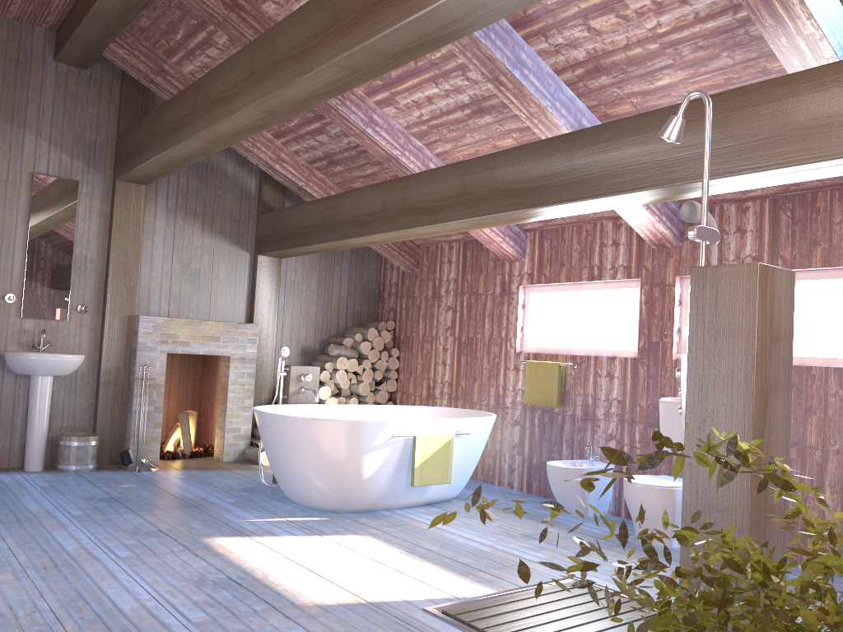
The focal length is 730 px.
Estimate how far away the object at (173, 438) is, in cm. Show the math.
Opposite edges: (179, 421), (163, 450)
Physical size ≈ 32.5 cm
Size in the image = sqrt((179 - 163)^2 + (450 - 421)^2) = 33 px
Depth = focal length * physical size / size in the image = 730 * 32.5 / 33 = 718.9 cm
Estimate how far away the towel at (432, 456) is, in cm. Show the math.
Opposite edges: (432, 434), (432, 485)
Physical size ≈ 35.8 cm
Size in the image = 485 - 434 = 51 px
Depth = focal length * physical size / size in the image = 730 * 35.8 / 51 = 512.4 cm
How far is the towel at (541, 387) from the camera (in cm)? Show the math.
Opposite edges: (542, 361), (542, 406)
Physical size ≈ 36.6 cm
Size in the image = 406 - 361 = 45 px
Depth = focal length * physical size / size in the image = 730 * 36.6 / 45 = 593.7 cm
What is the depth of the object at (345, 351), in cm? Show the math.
Opposite edges: (327, 349), (359, 354)
Physical size ≈ 32.1 cm
Size in the image = sqrt((359 - 327)^2 + (354 - 349)^2) = 32 px
Depth = focal length * physical size / size in the image = 730 * 32.1 / 32 = 732.3 cm
